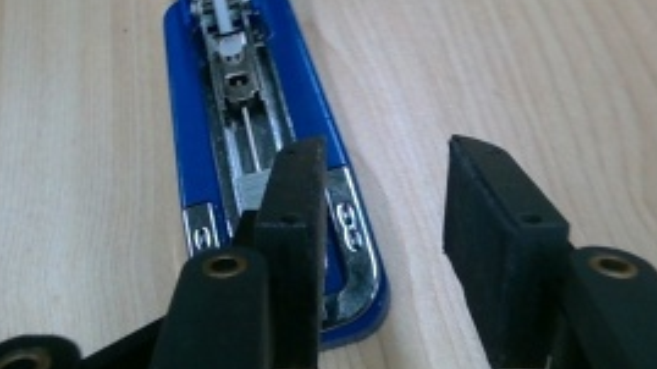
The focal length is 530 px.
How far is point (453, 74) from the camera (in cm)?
19.8
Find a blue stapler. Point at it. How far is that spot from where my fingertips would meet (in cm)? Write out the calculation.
Where the fingertips would meet: pixel (385, 177), depth: about 11.2 cm
Blue stapler: pixel (247, 101), depth: about 16.1 cm
Ahead = object depth - fingertip depth = 16.1 - 11.2 = 4.9 cm
Right of the fingertips: about -3.8 cm
Down from the fingertips: about -2.0 cm
Distance = sqrt(ahead^2 + right^2 + down^2) = sqrt(4.9^2 + (-3.8)^2 + (-2.0)^2) = 6.5 cm
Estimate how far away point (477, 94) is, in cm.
19.5
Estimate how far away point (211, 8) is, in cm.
17.5
